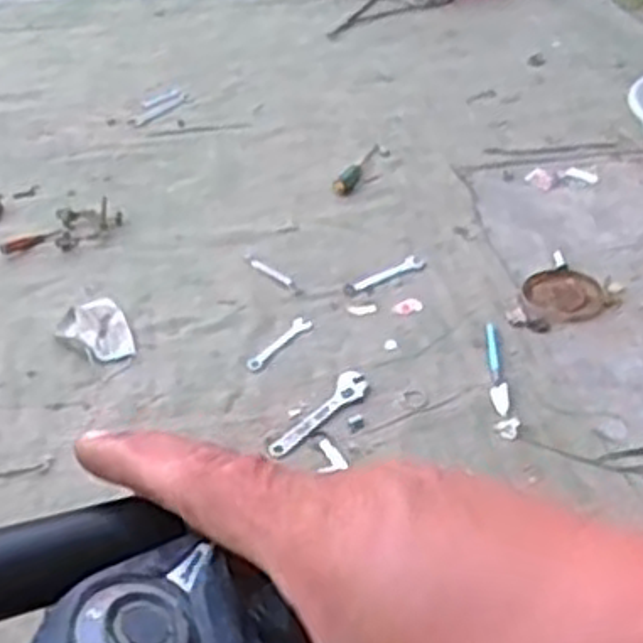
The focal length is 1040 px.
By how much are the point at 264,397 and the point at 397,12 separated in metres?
1.442

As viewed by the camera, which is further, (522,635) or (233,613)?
(233,613)

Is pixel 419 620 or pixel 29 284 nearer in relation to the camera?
pixel 419 620

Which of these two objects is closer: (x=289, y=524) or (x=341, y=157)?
(x=289, y=524)

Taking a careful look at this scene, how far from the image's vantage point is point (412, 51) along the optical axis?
2349 mm

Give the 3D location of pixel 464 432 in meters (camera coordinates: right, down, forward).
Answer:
(0.191, 0.148, 1.372)

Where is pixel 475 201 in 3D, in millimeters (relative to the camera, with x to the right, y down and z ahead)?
(271, -211, 1832)

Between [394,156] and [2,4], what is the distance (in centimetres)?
111.8

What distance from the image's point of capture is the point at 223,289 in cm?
159.8

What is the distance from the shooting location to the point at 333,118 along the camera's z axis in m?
2.070

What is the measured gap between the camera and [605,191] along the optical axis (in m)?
1.793

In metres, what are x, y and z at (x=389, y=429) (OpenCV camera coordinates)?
(0.090, 0.143, 1.376)

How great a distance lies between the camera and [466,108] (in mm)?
2130

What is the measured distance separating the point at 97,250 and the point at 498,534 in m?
1.502

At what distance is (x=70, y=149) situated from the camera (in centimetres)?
194.7

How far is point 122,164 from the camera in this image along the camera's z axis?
6.255 ft

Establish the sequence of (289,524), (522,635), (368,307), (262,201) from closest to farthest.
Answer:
(522,635), (289,524), (368,307), (262,201)

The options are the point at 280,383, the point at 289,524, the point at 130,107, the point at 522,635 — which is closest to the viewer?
the point at 522,635

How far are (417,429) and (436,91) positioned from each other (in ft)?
3.344

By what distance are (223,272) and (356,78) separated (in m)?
0.777

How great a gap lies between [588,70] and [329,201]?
0.798 meters

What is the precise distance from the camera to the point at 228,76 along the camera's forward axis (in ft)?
7.239

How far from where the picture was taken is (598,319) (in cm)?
152.5
